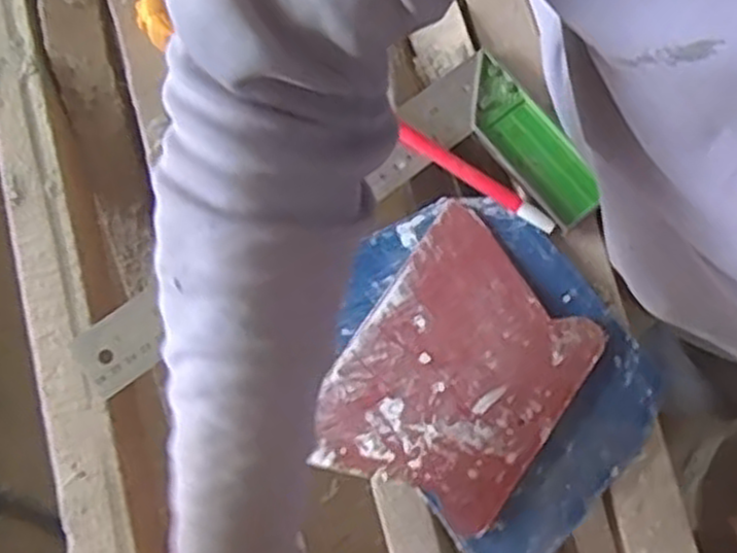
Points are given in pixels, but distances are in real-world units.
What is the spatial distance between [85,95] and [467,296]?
0.284 meters

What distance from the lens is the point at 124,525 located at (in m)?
0.458

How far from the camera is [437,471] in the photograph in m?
0.445

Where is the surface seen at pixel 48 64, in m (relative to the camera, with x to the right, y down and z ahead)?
(-0.204, -0.135, 0.520)

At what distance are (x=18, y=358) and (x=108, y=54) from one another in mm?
946

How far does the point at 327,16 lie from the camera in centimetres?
26.2

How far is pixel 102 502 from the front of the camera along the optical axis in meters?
0.457

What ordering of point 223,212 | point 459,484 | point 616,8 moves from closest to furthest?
point 616,8, point 223,212, point 459,484

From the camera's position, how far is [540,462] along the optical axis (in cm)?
44.5

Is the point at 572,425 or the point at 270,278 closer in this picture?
the point at 270,278

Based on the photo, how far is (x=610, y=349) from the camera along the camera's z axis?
0.453 m

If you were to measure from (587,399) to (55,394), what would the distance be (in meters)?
0.306

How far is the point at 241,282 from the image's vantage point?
0.973 feet

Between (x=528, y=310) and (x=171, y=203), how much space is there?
9.01 inches

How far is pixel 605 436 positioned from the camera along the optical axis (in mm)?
444

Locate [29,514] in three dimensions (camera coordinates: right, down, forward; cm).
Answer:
(-52.6, 37.0, 126.7)

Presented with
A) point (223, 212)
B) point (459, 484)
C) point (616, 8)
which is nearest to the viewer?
point (616, 8)

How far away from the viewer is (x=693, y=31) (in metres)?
0.221

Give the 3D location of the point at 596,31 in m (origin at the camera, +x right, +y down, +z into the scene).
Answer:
(0.075, -0.081, 0.261)

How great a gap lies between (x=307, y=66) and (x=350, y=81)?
22 mm

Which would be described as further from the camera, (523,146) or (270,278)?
(523,146)

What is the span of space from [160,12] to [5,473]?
40.35 inches

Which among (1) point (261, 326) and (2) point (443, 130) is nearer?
(1) point (261, 326)
